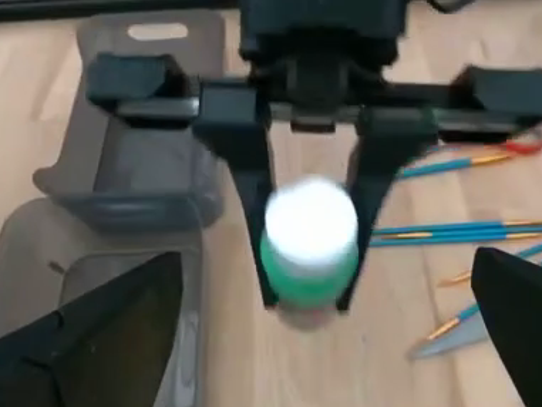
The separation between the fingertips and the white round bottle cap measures 4.5 cm.
